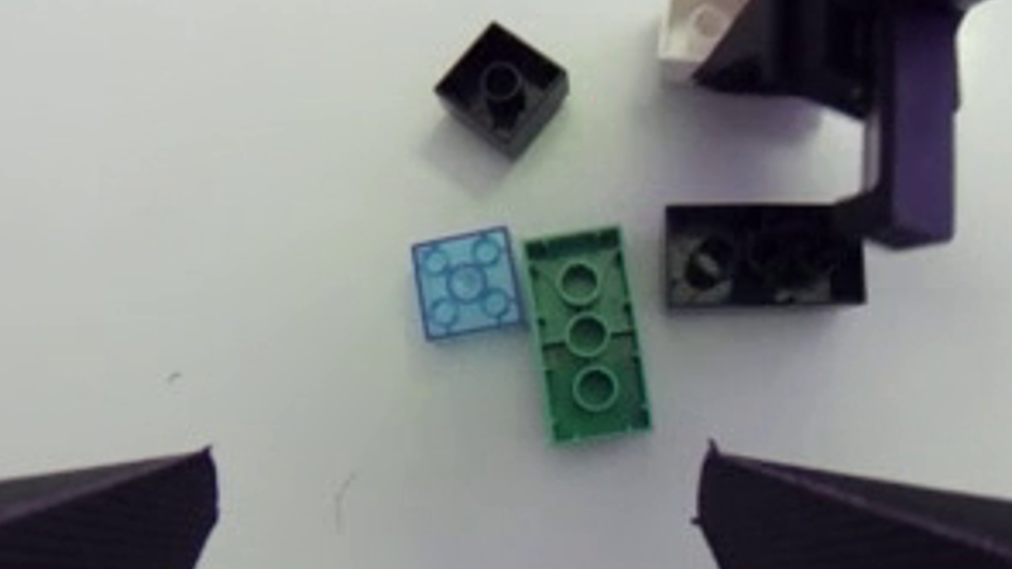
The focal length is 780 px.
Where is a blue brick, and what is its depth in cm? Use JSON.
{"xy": [461, 286], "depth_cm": 24.1}
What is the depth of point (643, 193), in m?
0.253
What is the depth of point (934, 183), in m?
0.139
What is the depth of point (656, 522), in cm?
23.5
